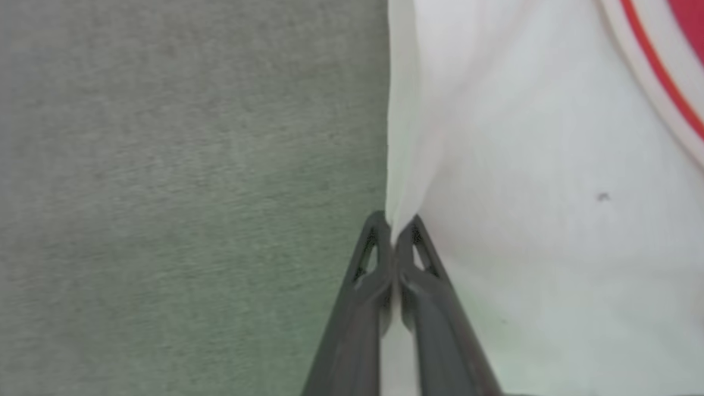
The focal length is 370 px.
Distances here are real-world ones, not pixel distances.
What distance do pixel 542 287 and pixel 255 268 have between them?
0.284ft

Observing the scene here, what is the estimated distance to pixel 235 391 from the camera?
12.7cm

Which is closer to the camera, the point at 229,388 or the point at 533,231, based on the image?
the point at 533,231

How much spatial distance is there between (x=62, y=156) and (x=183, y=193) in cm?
4.5

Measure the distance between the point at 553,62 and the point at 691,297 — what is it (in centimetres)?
8.4

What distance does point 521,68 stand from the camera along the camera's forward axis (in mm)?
98

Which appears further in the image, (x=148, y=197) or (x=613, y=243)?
(x=148, y=197)

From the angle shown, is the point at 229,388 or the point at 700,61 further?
the point at 229,388

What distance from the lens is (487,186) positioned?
10.4cm

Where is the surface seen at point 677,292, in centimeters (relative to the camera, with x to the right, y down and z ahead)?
(9.9, 3.0, 10.3)

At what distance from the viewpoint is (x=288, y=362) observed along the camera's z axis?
0.122 m

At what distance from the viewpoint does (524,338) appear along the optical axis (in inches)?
4.36

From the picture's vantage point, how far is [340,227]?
0.113 metres

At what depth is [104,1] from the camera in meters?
0.123

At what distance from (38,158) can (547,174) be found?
163mm

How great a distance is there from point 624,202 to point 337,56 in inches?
3.71

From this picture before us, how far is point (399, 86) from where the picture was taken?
10.3cm

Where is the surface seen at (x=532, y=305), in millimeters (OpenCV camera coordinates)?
(54, 32, 108)

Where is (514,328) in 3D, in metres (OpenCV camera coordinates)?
(0.049, 0.040, 0.110)

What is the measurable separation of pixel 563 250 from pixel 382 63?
0.076 meters

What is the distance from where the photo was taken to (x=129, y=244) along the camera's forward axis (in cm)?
12.6
